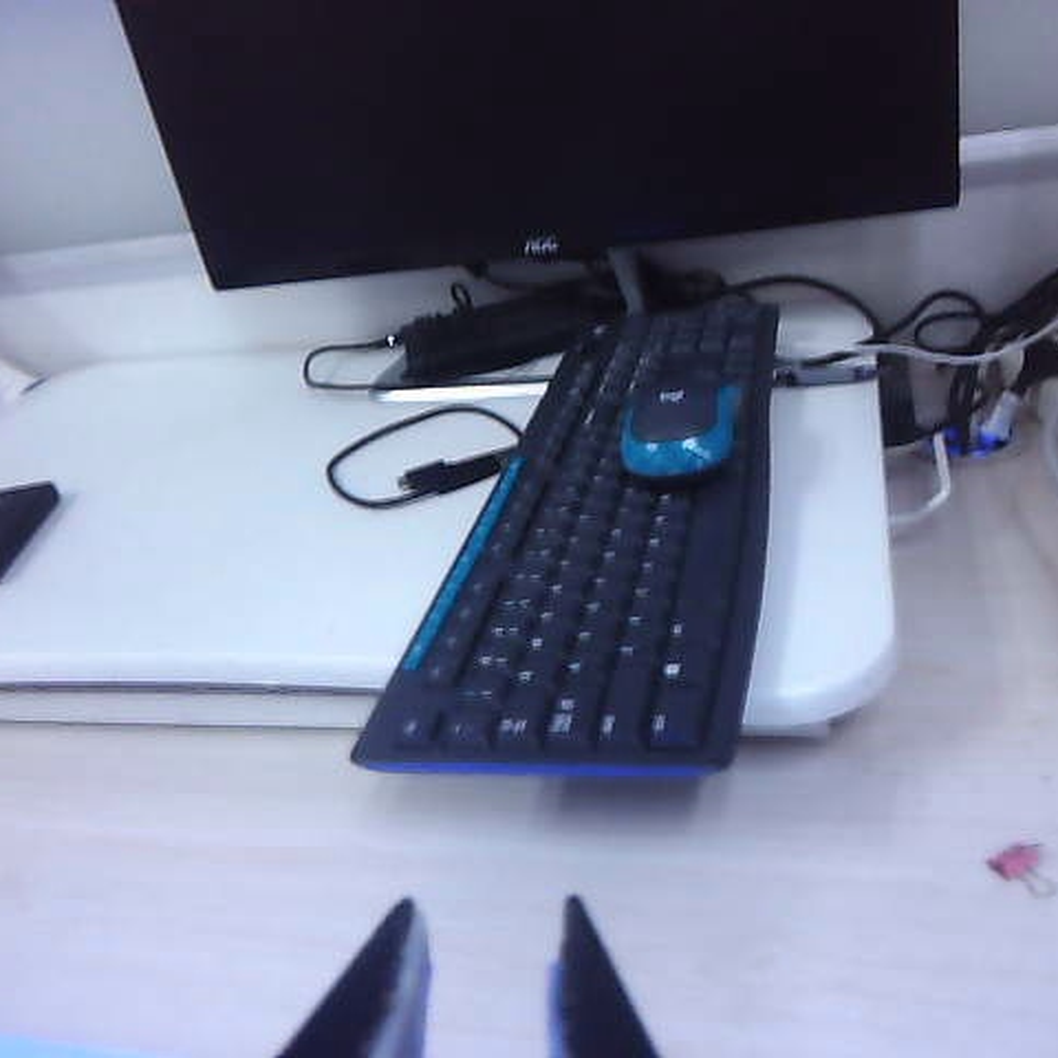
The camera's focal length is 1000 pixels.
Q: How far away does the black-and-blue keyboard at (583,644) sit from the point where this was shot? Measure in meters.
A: About 0.40 m.
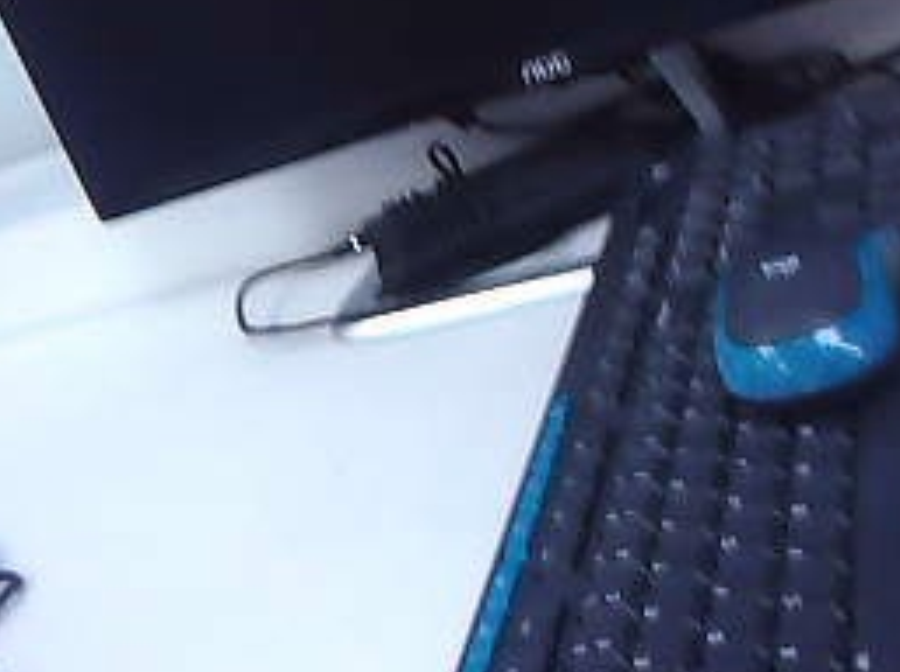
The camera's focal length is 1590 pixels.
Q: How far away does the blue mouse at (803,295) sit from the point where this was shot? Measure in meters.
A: About 0.48 m.
